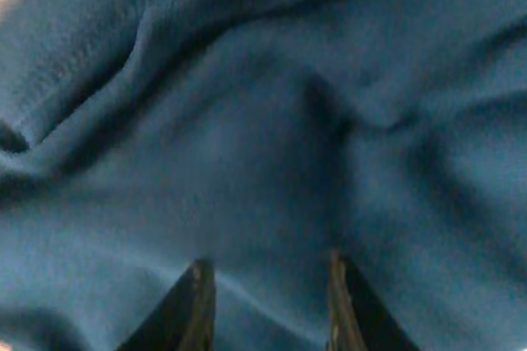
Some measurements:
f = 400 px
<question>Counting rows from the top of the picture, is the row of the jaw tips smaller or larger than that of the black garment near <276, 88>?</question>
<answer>Larger.</answer>
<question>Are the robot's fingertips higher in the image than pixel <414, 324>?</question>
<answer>Yes.</answer>
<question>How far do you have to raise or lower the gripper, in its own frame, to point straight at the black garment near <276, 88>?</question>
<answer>Up: 2.2 centimeters.</answer>
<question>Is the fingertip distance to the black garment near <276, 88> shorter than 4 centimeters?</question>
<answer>No.</answer>
